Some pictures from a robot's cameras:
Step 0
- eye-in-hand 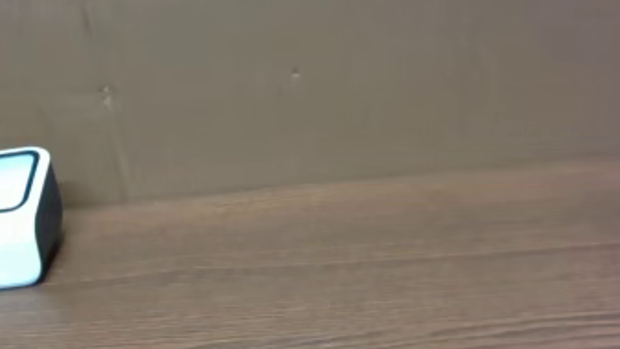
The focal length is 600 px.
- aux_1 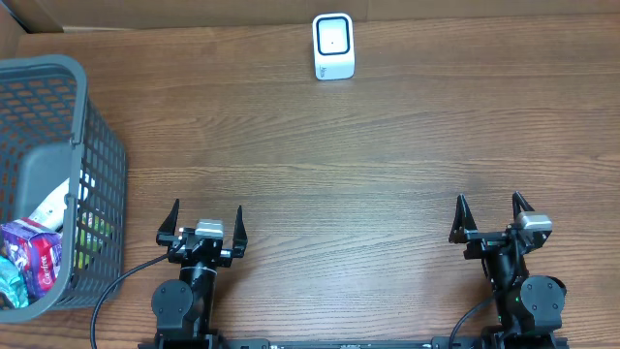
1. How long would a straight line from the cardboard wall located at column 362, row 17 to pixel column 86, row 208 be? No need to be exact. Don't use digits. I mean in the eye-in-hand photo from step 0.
thirty-five centimetres
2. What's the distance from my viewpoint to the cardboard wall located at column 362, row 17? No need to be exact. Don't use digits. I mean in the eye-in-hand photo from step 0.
fifty-eight centimetres
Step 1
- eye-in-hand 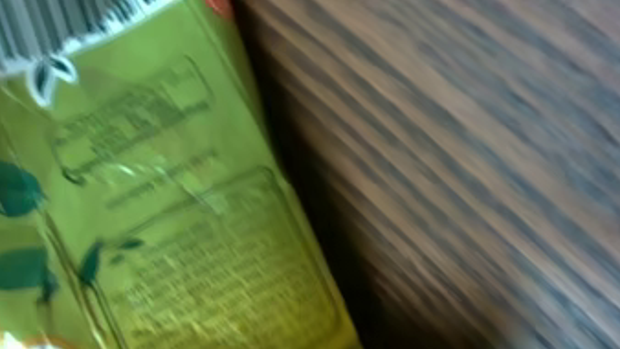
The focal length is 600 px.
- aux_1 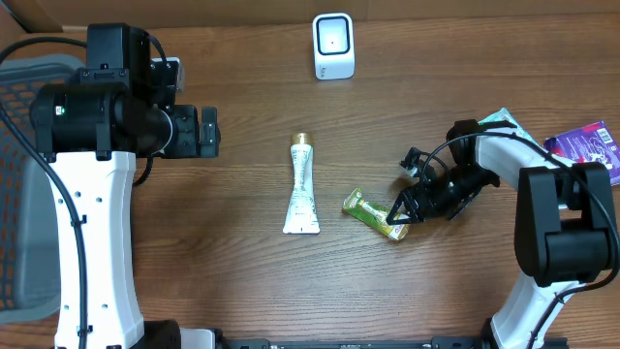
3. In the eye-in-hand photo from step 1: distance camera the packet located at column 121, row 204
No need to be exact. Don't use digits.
nine centimetres
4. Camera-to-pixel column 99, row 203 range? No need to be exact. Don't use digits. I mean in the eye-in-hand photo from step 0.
sixty-four centimetres
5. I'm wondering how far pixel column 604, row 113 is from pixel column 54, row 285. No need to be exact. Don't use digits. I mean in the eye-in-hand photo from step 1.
eight centimetres
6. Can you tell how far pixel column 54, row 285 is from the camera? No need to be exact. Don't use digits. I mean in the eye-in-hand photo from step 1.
eight centimetres
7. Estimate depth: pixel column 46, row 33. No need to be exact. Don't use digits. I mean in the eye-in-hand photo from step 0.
fifty-seven centimetres
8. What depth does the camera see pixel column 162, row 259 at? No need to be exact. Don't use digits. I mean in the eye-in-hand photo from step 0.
fifty-one centimetres
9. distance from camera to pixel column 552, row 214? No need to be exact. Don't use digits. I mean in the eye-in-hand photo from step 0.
fifty-four centimetres
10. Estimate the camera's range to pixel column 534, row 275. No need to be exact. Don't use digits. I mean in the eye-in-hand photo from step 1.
nine centimetres
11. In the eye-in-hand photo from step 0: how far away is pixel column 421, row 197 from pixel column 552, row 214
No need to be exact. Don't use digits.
eleven centimetres
